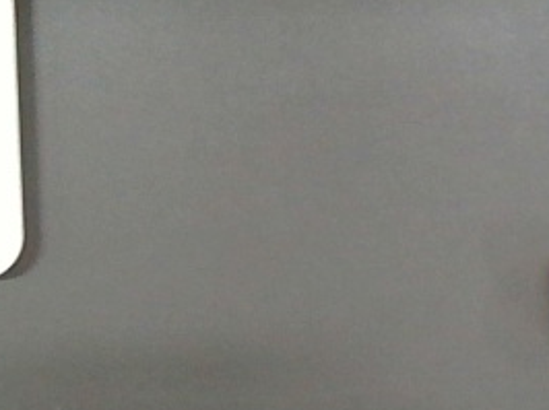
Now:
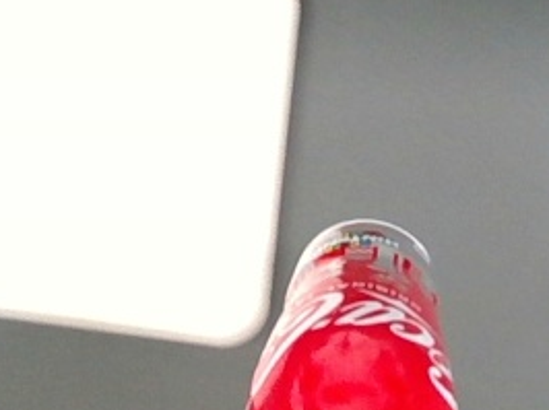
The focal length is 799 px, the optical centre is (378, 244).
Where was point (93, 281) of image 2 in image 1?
out of view
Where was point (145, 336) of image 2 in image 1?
out of view
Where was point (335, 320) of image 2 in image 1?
out of view
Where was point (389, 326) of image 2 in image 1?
out of view
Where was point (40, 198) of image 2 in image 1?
out of view
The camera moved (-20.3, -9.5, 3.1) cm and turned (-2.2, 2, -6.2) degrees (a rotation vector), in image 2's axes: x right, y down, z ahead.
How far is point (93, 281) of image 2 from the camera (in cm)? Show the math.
Match in image 1: out of view, so can't triangulate
Depth ≈ 54.5 cm
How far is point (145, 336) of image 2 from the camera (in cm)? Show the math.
Match in image 1: out of view, so can't triangulate
Depth ≈ 55.3 cm
